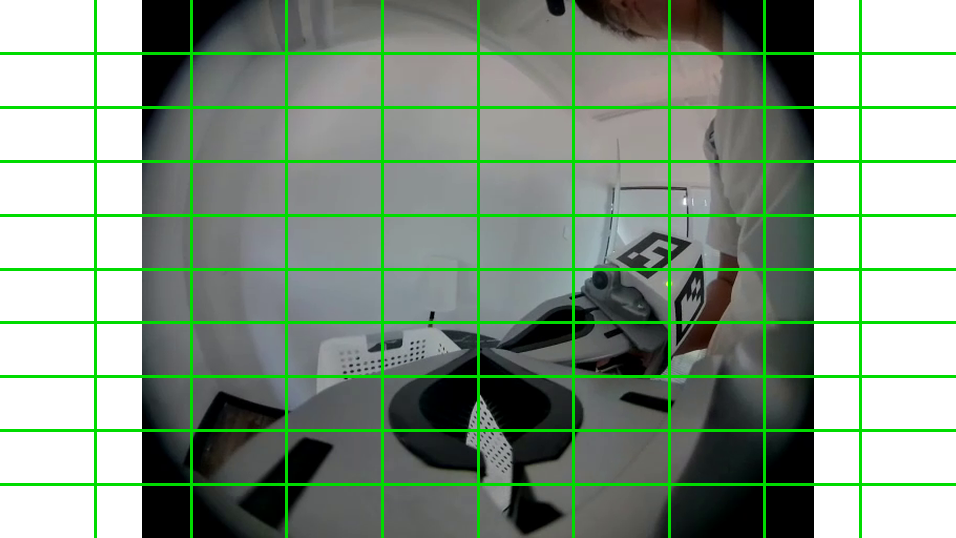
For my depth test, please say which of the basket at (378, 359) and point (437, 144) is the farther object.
point (437, 144)
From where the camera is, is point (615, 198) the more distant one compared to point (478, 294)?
yep
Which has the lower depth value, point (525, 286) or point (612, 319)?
point (612, 319)
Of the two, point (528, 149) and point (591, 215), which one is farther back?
point (591, 215)
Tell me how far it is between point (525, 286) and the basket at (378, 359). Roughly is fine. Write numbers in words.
thirty-four inches
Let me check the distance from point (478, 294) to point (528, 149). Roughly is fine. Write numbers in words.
thirty-six inches
